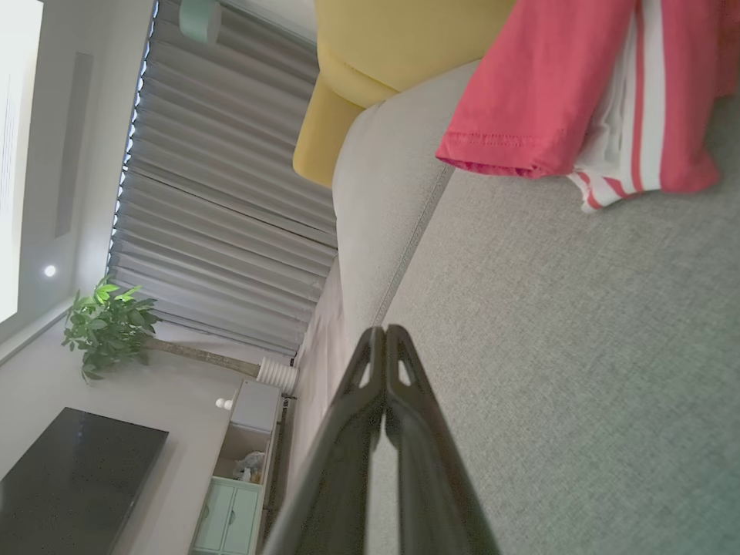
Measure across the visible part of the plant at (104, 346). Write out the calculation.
Actual size: about 70.0 cm
Endpoints: (96, 379), (118, 294)
Apparent size = sqrt((118 - 96)^2 + (379 - 294)^2) = 88 px
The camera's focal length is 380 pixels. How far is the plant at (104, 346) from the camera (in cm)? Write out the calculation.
Distance from the camera = focal length * actual size / apparent size = 380 * 70.0 / 88 = 302.3 cm
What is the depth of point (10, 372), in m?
2.693
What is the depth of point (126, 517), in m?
2.108
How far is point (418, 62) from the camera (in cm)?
87.1
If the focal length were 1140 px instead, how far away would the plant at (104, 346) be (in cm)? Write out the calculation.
Distance from the camera = focal length * actual size / apparent size = 1140 * 70.0 / 88 = 906.8 cm
